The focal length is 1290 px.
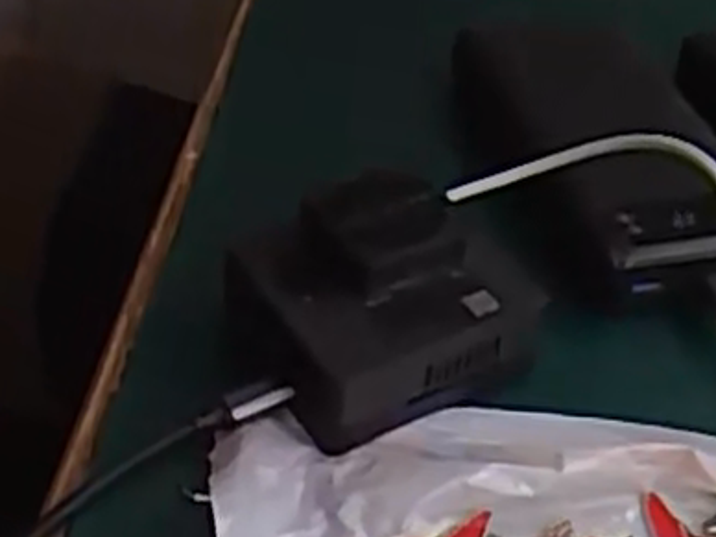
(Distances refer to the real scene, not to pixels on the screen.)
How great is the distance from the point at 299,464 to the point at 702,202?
0.165 metres

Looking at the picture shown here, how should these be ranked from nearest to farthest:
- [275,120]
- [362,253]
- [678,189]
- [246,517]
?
1. [246,517]
2. [362,253]
3. [678,189]
4. [275,120]

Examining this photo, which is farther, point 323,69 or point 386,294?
point 323,69

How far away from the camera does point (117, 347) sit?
409 mm

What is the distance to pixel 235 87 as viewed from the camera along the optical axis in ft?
3.174

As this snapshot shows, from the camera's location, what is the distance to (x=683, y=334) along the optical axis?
42.7cm

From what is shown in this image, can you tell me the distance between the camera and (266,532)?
329 millimetres

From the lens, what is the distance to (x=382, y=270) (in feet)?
1.251

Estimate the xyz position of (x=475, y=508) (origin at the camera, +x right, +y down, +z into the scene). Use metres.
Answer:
(0.032, 0.066, 0.351)

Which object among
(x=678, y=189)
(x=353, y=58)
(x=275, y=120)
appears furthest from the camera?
(x=275, y=120)

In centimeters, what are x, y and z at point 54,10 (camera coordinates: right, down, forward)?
(-25.9, -22.0, 109.8)

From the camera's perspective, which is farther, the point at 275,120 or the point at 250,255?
the point at 275,120

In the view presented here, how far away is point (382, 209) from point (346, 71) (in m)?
0.525

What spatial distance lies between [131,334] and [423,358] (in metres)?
0.101

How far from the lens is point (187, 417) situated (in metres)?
0.375

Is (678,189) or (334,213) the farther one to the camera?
(678,189)

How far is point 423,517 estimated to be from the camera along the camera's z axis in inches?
13.51

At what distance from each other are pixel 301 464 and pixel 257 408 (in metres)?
0.025

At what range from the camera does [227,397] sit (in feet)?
1.232

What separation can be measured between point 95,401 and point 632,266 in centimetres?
17.8

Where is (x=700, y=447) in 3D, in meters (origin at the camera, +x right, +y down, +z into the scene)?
(0.100, 0.052, 0.375)

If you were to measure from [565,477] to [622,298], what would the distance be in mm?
92

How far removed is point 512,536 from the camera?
356 millimetres
